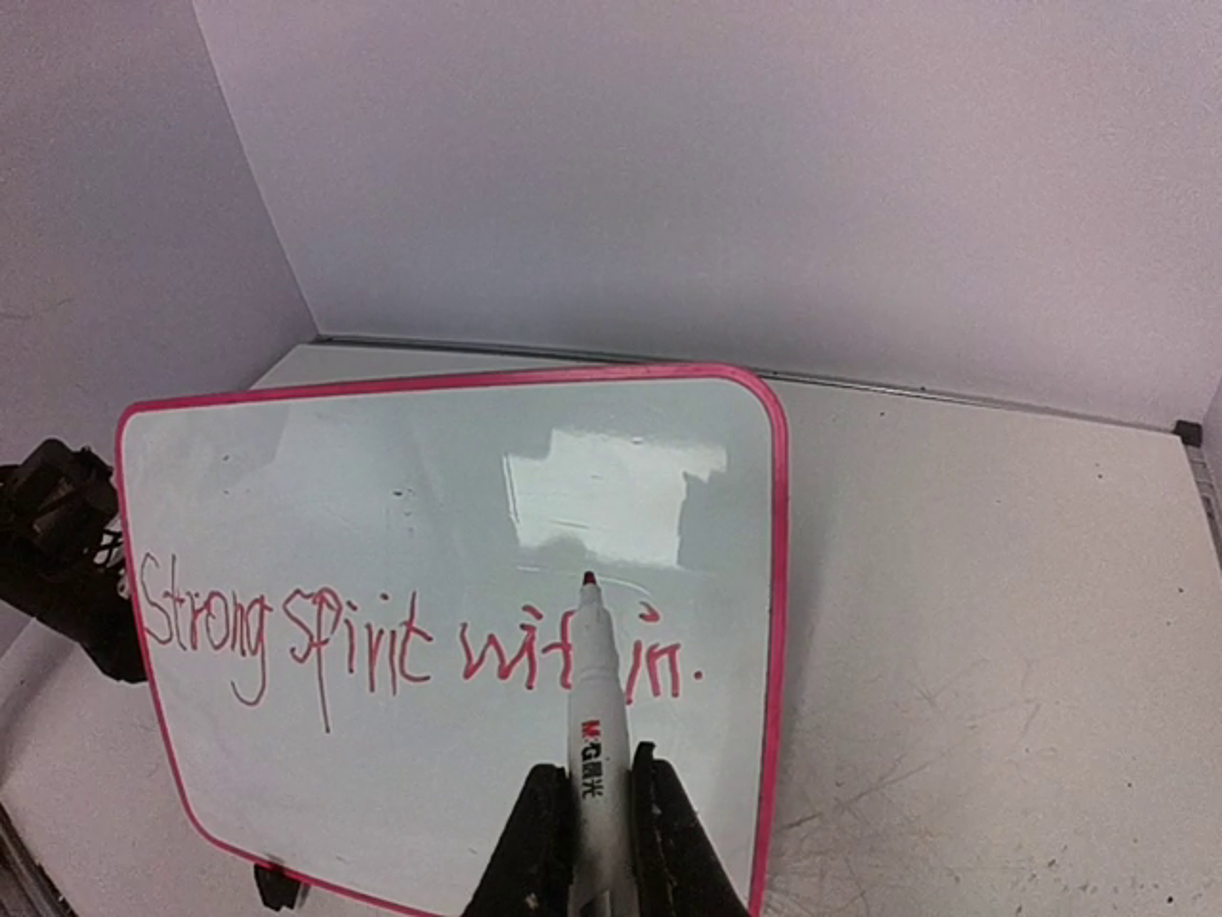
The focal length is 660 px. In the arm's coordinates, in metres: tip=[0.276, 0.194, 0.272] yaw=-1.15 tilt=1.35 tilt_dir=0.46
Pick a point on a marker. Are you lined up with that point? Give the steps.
Marker: pixel (600, 753)
Where the gripper would land if it went straight down: below the picture
Error right in the picture: about -0.001 m
Error up in the picture: about 0.004 m
Picture right, in the arm's axes = (cos(yaw), sin(yaw)) = (cos(-1.15), sin(-1.15)) = (0.408, -0.913)
Picture up, in the arm's axes = (-sin(yaw), cos(yaw)) = (0.913, 0.408)
Move = error right * picture right + error up * picture up = -0.001 * (0.408, -0.913) + 0.004 * (0.913, 0.408) = (0.003, 0.003) m
New position = tip + move = (0.276, 0.194) + (0.003, 0.003) = (0.279, 0.197) m
Length of the move = sqrt(0.003^2 + 0.003^2) = 0.004 m
Lined up (within 0.02 m)? 0.004 < 0.02, so yes
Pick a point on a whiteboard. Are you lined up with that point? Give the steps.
Whiteboard: pixel (358, 558)
Where the gripper would land if it went straight down: below the picture
Error right in the picture: about -0.129 m
Error up in the picture: about 0.148 m
Picture right, in the arm's axes = (cos(yaw), sin(yaw)) = (cos(-1.15), sin(-1.15)) = (0.408, -0.913)
Picture up, in the arm's axes = (-sin(yaw), cos(yaw)) = (0.913, 0.408)
Move = error right * picture right + error up * picture up = -0.129 * (0.408, -0.913) + 0.148 * (0.913, 0.408) = (0.082, 0.178) m
New position = tip + move = (0.276, 0.194) + (0.082, 0.178) = (0.358, 0.372) m
Length of the move = sqrt(0.082^2 + 0.178^2) = 0.196 m
Lined up (within 0.02 m)? 0.196 >= 0.02, so no
